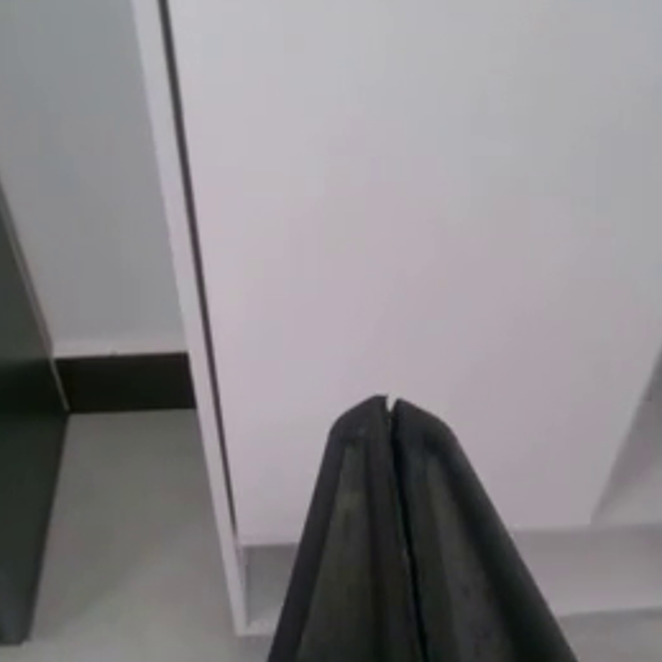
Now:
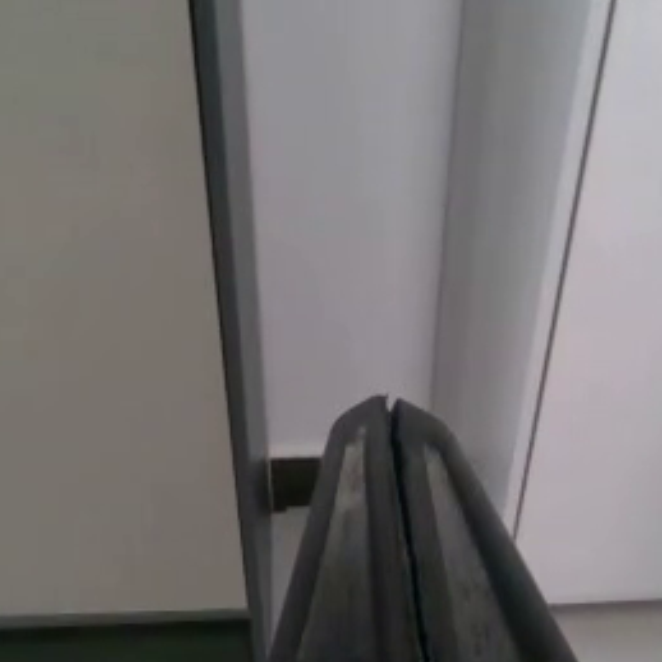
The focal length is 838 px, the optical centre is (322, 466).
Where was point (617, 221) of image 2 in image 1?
[235, 113]
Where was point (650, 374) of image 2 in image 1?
[331, 300]
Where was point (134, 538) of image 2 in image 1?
out of view
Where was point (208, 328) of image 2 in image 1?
out of view
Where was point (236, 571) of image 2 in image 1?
out of view
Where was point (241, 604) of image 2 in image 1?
out of view
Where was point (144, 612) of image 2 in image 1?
out of view
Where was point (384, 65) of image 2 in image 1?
out of view
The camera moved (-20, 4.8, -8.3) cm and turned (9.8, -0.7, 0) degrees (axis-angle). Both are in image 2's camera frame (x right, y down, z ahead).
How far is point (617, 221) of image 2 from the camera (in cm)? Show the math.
In image 1: (235, 113)
Lens distortion: small
Without the rotation = (235, 113) rotated by (-9.8, 0.7, 0) degrees = (250, 272)
Shift in x = 250 - 617 = -367 px
Pixels from centre = 250 - 322 = -72 px
Depth = (focal length × move right - pixels from centre × move ahead) / shift = (838 × (-20) - (-72) × (-8.3)) / (-367) = (-16760 - 597.6) / (-367) = -17357.6 / (-367) = 47.3 cm
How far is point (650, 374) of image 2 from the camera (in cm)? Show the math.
In image 1: (331, 300)
Lens distortion: small
Without the rotation = (331, 300) rotated by (-9.8, 0.7, 0) degrees = (341, 445)
Shift in x = 341 - 650 = -309 px
Pixels from centre = 341 - 322 = 19 px
Depth = (focal length × move right - pixels from centre × move ahead) / shift = (838 × (-20) - 19 × (-8.3)) / (-309) = (-16760 - (-157.7)) / (-309) = -16602.3 / (-309) = 53.7 cm
